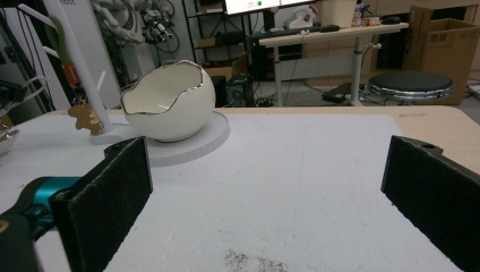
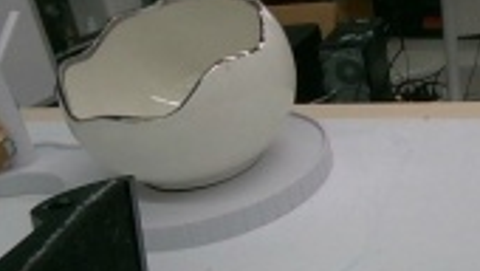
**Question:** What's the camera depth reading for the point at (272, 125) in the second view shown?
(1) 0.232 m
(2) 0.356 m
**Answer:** 2

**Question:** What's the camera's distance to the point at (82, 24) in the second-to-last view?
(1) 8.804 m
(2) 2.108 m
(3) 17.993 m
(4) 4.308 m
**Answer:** 2

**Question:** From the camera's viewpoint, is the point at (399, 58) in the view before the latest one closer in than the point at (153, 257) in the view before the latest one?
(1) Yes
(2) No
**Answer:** 2

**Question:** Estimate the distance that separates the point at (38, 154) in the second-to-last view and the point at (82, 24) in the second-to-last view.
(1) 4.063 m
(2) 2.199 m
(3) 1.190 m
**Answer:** 2

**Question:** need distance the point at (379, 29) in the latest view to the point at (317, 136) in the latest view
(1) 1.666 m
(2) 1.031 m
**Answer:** 1

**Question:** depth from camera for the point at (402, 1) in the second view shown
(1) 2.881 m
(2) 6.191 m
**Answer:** 1

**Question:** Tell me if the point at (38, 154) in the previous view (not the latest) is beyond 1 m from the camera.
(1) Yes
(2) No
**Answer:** 2

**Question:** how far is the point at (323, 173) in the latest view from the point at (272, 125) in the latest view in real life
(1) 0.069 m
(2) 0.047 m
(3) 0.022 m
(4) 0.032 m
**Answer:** 2

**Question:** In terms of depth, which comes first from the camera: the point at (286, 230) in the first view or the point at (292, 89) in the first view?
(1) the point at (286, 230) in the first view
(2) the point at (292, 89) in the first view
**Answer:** 1

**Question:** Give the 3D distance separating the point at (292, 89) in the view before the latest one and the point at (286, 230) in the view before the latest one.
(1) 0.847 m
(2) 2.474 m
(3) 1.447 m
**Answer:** 2

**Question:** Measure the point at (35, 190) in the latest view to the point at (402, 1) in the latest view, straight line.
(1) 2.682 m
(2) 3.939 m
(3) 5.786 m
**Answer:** 1

